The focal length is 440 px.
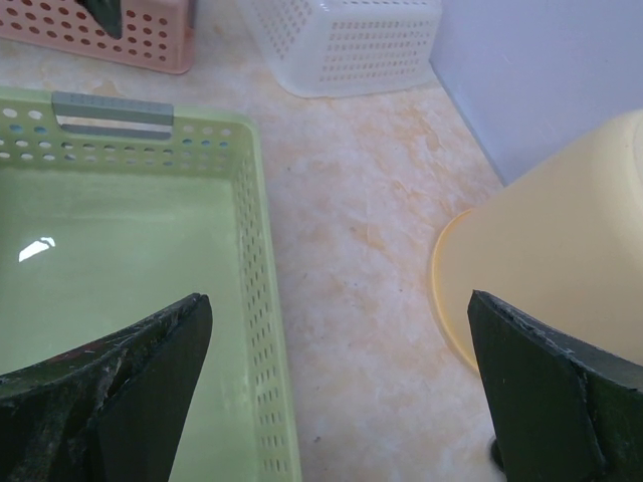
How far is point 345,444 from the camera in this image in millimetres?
395

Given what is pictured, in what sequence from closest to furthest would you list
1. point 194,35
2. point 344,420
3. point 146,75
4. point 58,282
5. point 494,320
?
point 494,320 < point 58,282 < point 344,420 < point 146,75 < point 194,35

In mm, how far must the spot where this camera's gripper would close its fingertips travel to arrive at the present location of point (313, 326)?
291

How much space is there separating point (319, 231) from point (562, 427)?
0.404 m

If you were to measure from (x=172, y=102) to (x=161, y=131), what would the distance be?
0.145 meters

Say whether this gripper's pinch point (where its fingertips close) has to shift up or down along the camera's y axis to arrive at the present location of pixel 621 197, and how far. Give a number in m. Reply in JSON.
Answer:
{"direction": "up", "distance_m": 0.052}

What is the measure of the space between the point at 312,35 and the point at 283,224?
0.741 feet

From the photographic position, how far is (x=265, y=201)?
338 mm

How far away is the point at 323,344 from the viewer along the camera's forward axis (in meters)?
0.427

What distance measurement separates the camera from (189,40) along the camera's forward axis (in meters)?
0.493

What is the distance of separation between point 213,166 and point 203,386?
0.634 feet

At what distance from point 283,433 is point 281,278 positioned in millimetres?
183

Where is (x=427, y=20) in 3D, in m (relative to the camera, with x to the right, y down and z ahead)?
(0.138, -0.287, 0.556)

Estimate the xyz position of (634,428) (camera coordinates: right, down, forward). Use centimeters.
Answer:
(4.7, 2.8, 6.1)

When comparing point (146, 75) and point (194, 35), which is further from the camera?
point (194, 35)

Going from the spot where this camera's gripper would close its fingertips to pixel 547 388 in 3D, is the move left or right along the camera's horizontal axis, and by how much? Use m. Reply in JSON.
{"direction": "right", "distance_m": 0.042}

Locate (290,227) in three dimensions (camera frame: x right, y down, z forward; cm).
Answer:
(-3.2, -1.4, 47.1)

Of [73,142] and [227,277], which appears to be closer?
[73,142]

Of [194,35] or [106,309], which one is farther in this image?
[194,35]

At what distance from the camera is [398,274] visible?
0.490 m

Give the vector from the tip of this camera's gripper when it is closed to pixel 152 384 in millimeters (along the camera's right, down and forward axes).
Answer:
(-47, 13, -43)

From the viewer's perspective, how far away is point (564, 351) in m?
0.089

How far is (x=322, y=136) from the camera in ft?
1.771

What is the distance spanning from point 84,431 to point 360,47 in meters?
0.542

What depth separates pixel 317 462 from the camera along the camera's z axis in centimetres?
38.1

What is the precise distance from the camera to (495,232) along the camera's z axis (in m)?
0.405

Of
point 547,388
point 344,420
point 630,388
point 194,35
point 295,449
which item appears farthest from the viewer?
point 194,35
